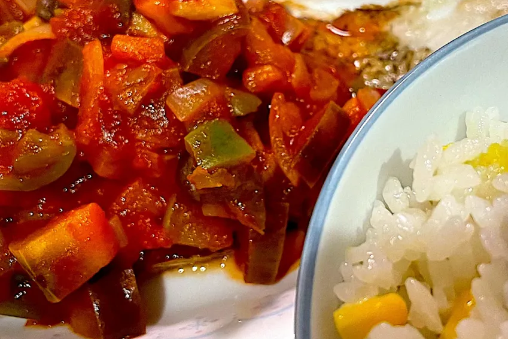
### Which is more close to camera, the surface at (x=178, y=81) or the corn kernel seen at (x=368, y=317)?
The corn kernel seen at (x=368, y=317)

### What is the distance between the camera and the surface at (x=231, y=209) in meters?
0.184m

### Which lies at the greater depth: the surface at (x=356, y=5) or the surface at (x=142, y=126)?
The surface at (x=356, y=5)

